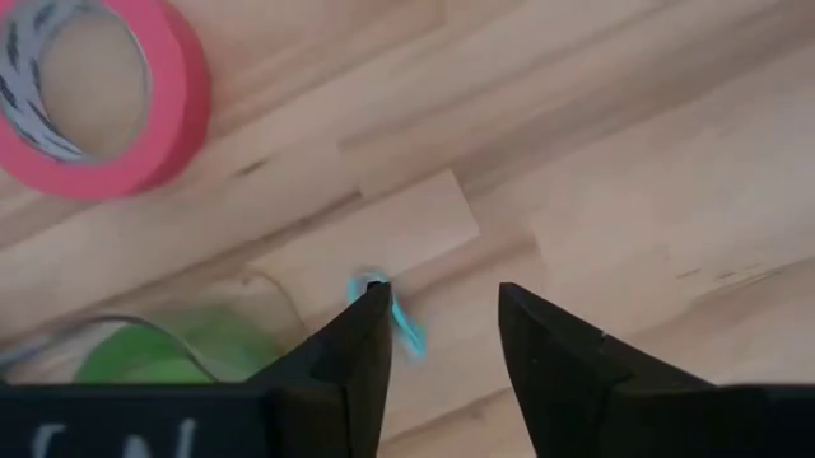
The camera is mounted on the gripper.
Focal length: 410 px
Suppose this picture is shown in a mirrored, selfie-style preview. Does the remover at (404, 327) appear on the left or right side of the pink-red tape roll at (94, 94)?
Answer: left
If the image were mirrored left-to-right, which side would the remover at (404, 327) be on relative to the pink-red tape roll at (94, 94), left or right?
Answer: left
